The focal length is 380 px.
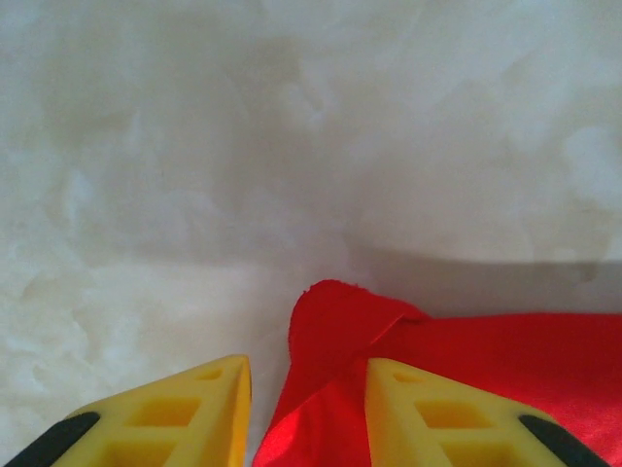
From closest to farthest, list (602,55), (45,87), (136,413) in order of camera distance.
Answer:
1. (136,413)
2. (602,55)
3. (45,87)

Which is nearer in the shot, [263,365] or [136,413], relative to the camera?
[136,413]

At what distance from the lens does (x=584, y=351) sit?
0.099m

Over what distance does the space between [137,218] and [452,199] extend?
0.097m

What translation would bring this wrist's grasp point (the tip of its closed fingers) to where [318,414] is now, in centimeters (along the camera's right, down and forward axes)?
(0.4, 2.2, 2.6)

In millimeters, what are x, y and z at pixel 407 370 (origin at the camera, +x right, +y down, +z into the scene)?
(22, 29, 83)

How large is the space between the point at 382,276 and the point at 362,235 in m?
0.014

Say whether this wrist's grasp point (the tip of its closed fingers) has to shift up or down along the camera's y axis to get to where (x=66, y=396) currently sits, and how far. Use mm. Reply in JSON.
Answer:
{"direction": "down", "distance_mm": 26}

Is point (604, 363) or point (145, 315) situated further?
point (145, 315)

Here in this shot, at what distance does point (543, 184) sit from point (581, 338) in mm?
42

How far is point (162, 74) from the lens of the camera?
114 millimetres

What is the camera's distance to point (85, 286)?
132 mm

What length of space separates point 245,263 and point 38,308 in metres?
0.082

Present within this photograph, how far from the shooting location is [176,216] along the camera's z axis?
4.78 inches

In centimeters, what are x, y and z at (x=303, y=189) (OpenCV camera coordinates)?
(0.0, -1.4, 11.3)

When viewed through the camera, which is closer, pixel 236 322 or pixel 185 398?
pixel 185 398

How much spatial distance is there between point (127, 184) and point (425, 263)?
9.6 centimetres

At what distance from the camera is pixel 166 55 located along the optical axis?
0.369 ft

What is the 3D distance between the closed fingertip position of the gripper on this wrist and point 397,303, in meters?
0.033

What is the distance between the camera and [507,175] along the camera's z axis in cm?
10.3

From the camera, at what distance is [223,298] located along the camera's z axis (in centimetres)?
12.4

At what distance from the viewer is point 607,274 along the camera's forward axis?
104mm

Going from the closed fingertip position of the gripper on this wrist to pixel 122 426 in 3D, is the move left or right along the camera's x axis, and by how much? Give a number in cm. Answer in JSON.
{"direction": "left", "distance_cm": 3.0}

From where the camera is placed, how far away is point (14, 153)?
0.127 metres

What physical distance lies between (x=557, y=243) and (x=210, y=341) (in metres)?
0.109

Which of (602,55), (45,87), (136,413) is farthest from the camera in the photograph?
(45,87)

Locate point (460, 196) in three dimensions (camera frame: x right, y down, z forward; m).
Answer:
(0.043, -0.011, 0.106)
